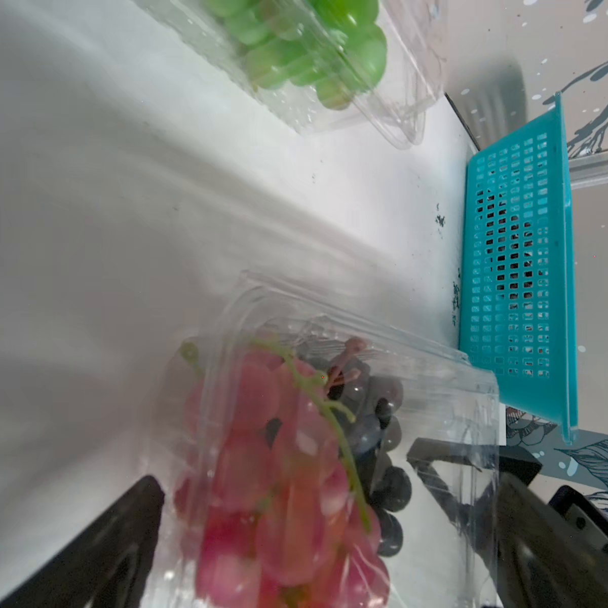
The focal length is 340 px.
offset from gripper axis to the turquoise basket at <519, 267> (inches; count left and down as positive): -8, 2
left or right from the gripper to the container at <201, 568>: left
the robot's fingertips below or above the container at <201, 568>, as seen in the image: above
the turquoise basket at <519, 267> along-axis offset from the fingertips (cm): 27
